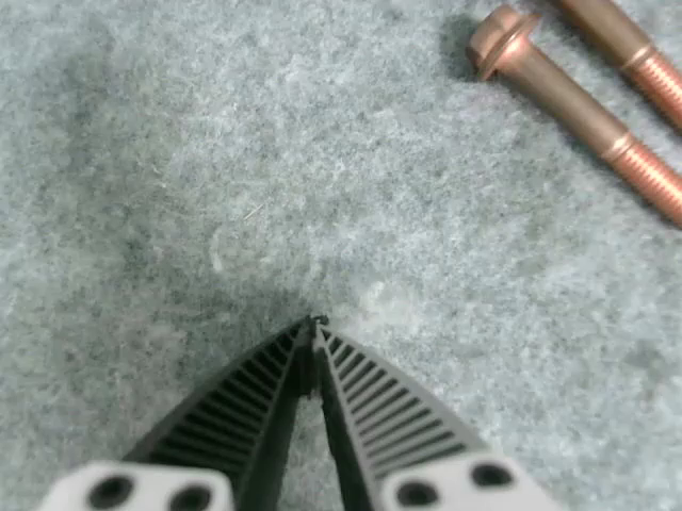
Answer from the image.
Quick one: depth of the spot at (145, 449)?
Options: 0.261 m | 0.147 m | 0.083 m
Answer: 0.083 m
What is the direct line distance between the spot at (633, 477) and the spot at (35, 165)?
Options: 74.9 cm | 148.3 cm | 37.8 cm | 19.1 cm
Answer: 19.1 cm
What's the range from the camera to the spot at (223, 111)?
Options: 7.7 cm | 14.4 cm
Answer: 14.4 cm
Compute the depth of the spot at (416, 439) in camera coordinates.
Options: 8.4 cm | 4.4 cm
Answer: 8.4 cm
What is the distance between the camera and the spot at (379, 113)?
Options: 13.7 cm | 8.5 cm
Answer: 13.7 cm
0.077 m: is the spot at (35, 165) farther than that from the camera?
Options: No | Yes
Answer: Yes
